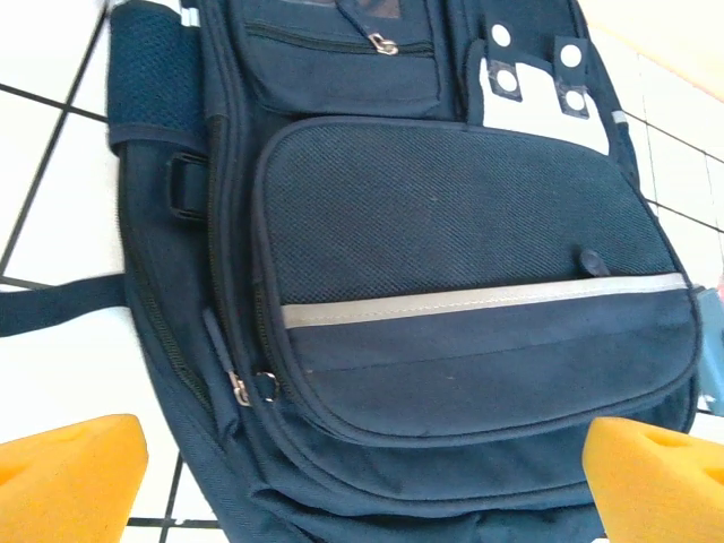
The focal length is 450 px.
(1) Depth to pixel <144, 502>, please. Roughly is fine.
Solution: 21cm.
(2) What's the distance from my viewpoint to pixel <204, 214>? Roughly is fine.
Solution: 22cm.
(3) I need to know if pixel <620, 293> is closer than 60cm to the camera. Write 1 for yes and 0 for no.
Solution: 1
